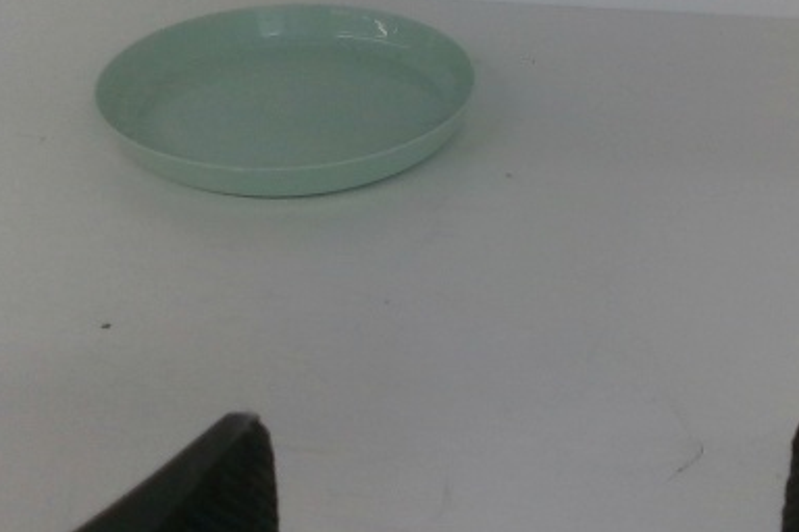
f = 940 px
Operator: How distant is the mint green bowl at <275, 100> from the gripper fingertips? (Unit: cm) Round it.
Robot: About 40 cm.
